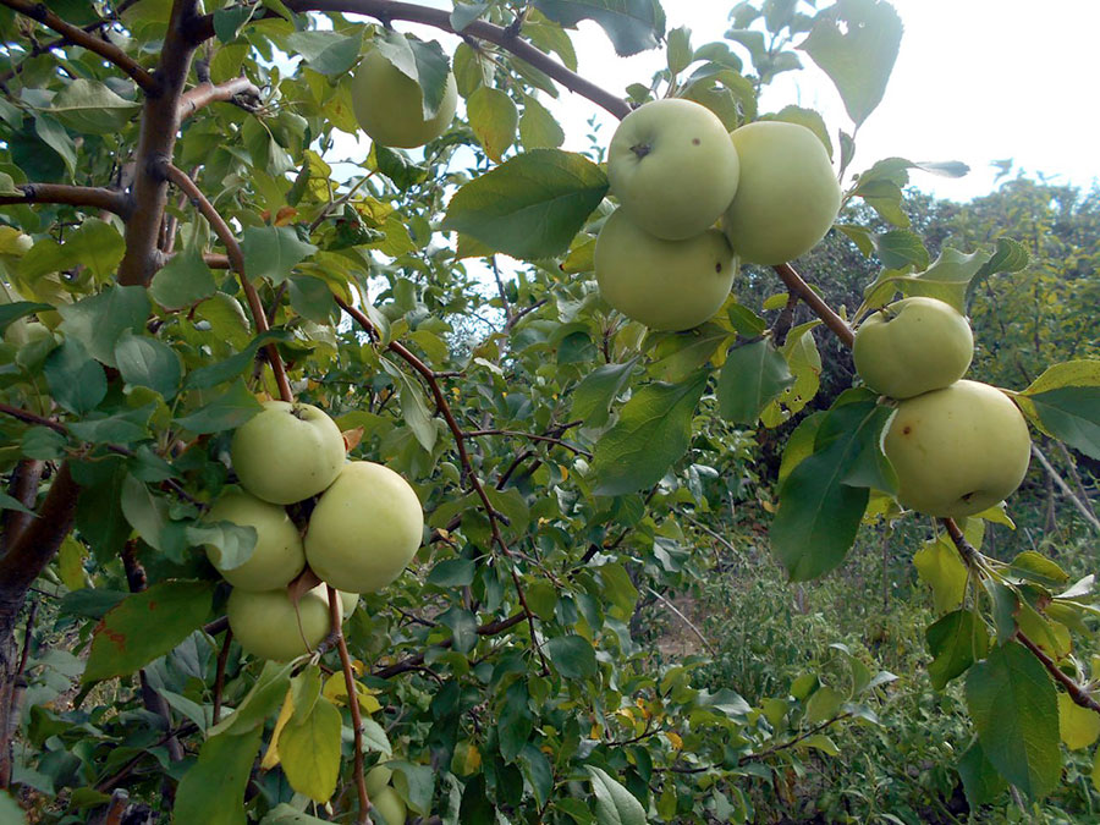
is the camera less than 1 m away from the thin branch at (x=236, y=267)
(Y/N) Y.
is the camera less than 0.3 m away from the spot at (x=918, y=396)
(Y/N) N.
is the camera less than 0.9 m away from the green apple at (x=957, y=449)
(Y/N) Y.
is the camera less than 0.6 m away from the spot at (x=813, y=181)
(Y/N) Y.
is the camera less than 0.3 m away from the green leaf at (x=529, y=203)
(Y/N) N.
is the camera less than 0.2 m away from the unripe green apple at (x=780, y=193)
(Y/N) N.
